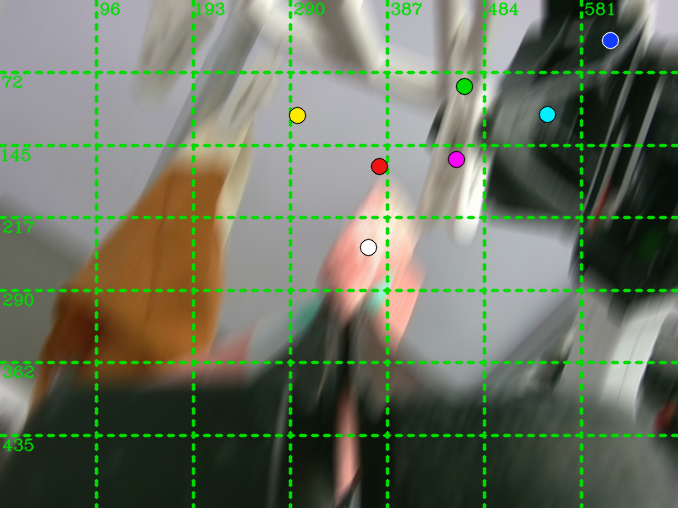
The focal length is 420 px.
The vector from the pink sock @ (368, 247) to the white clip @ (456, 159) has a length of 0.057 m.
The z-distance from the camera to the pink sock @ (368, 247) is 0.131 m.
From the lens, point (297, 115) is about 0.588 m away.
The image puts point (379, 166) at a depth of 0.602 m.
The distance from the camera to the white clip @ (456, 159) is 0.159 m.
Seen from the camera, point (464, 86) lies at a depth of 0.165 m.
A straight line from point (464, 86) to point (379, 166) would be 0.441 m long.
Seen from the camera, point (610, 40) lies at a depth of 0.191 m.
